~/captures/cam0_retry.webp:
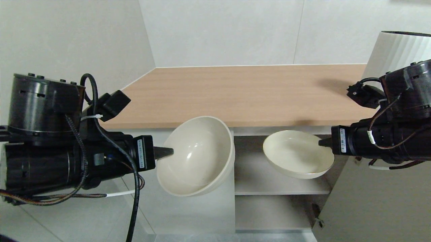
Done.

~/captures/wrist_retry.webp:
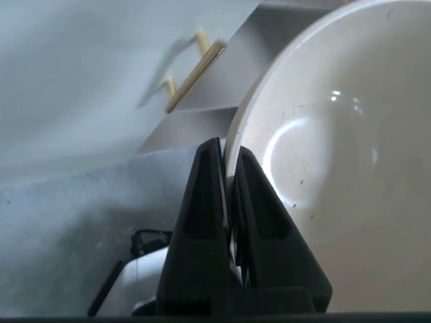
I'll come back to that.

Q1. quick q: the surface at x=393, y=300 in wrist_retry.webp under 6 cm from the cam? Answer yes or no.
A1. no

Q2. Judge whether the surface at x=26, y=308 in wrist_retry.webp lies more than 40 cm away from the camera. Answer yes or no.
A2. yes

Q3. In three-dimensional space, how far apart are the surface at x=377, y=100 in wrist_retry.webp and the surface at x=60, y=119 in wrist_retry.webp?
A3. 34.2 cm

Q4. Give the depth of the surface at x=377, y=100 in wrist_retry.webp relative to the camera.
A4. 16.8 cm

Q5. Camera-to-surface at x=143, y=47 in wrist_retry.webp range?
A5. 24.6 cm

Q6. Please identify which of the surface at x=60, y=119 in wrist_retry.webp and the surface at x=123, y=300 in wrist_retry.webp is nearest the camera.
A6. the surface at x=60, y=119 in wrist_retry.webp

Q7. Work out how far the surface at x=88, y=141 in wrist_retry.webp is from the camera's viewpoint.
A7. 48.8 cm

